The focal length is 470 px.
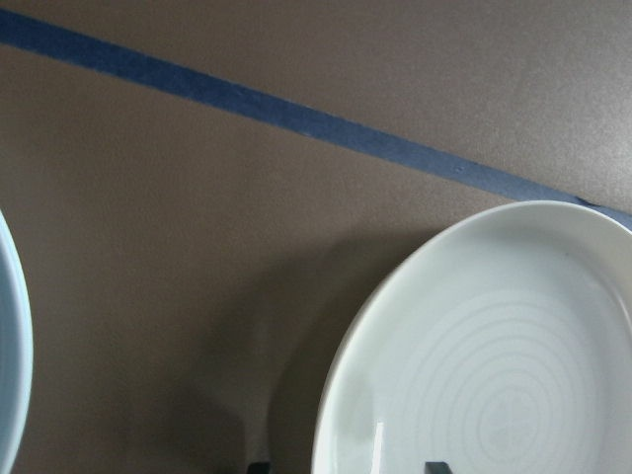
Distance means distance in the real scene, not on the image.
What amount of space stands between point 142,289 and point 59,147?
0.166ft

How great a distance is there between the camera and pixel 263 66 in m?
0.163

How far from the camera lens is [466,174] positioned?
0.627 feet

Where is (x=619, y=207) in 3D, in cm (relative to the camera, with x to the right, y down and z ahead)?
(14.4, -1.8, 21.9)

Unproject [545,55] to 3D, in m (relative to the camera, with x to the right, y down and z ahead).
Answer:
(0.101, -0.083, 0.203)

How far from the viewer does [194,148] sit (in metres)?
0.156

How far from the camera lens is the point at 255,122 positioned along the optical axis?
0.162 m

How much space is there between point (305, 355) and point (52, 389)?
8.2cm

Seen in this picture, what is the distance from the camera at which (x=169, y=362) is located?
0.508 ft

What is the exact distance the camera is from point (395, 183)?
0.591 feet

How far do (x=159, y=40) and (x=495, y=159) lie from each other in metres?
0.137

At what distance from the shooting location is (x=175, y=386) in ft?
0.511

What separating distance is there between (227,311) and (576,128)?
0.173 metres

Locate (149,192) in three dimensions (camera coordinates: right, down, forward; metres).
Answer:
(-0.054, -0.017, 0.151)

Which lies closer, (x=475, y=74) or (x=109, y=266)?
(x=109, y=266)

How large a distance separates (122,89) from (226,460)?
0.129m

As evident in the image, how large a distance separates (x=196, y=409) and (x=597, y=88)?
221 mm

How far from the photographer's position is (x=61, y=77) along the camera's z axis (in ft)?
0.467

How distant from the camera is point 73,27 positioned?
0.470 feet

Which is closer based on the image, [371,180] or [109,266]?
[109,266]

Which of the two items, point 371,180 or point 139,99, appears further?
point 371,180
